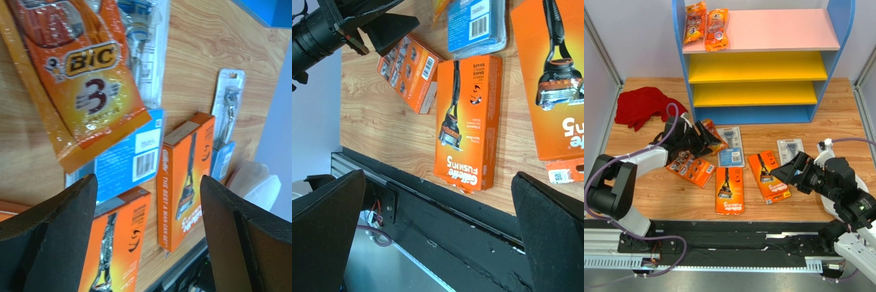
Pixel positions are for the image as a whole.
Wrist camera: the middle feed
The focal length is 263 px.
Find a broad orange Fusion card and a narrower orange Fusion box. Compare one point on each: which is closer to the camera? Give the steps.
Broad orange Fusion card: at (583, 85), depth ≈ 24.2 cm
Narrower orange Fusion box: at (467, 122), depth ≈ 35.2 cm
Compare the depths: 24.2 < 35.2
Closer to the camera: broad orange Fusion card
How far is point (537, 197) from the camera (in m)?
0.108
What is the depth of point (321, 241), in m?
0.095
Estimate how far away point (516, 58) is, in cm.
32.1
